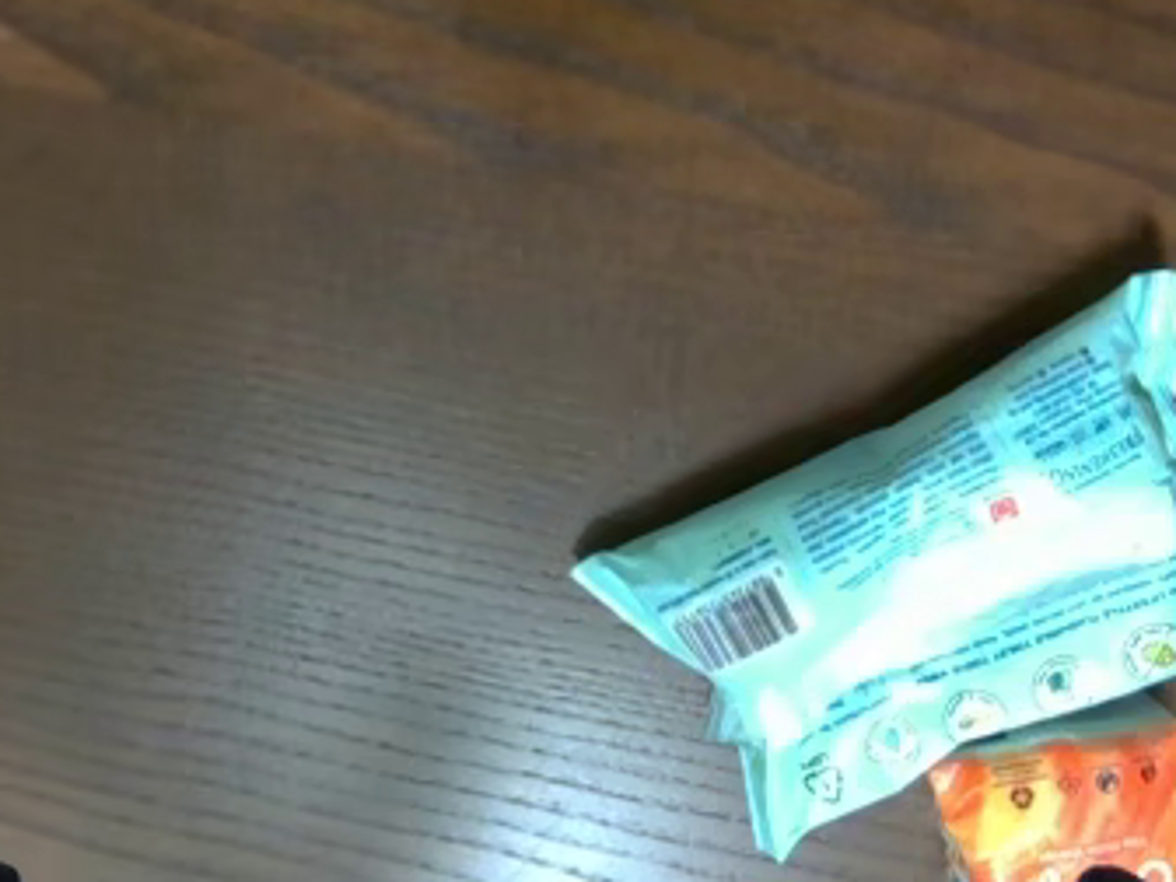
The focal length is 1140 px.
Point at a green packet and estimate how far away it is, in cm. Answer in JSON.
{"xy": [978, 575], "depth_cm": 22.9}
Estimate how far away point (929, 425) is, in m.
0.23
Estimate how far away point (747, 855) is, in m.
0.28
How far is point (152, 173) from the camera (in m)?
0.24
